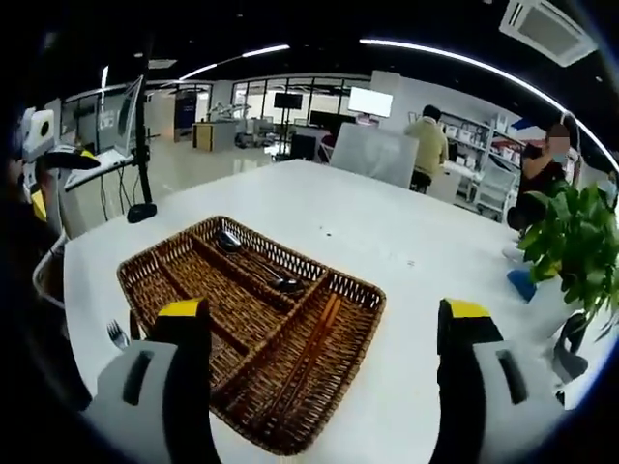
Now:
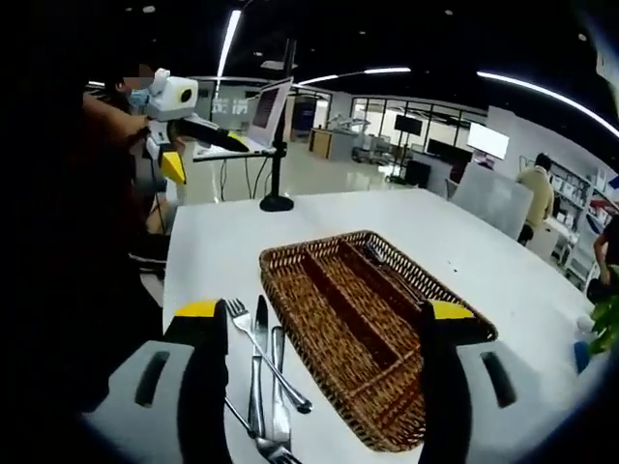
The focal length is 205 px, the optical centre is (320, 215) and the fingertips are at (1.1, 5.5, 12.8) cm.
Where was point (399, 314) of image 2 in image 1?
[260, 298]
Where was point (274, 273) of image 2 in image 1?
[137, 284]
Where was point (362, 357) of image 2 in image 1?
[226, 353]
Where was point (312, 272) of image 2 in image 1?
[165, 274]
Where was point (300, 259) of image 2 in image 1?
[157, 264]
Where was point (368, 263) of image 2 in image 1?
[213, 251]
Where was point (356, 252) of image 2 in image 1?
[202, 243]
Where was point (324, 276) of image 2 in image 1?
[171, 277]
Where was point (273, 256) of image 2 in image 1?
[128, 268]
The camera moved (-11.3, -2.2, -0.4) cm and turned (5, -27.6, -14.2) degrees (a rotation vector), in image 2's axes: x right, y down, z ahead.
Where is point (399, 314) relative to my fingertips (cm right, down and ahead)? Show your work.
Same point in image 1: (260, 298)
Lens distortion: too large to triangulate
Estimated depth ≈ 28.4 cm
Right of the camera ≈ 12.8 cm
Down from the camera ≈ 16.0 cm
From the fingertips = (right, down, depth) - fingertips = (12.8, 16.0, 28.4) - (1.1, 5.5, 12.8) = (11.7, 10.5, 15.6) cm
Between the fingers? no
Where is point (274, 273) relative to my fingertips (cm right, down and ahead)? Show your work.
Same point in image 1: (137, 284)
Lens distortion: too large to triangulate
Estimated depth ≈ 34.6 cm
Right of the camera ≈ -8.2 cm
Down from the camera ≈ 10.2 cm
From the fingertips = (right, down, depth) - fingertips = (-8.2, 10.2, 34.6) - (1.1, 5.5, 12.8) = (-9.3, 4.7, 21.8) cm
Between the fingers? no
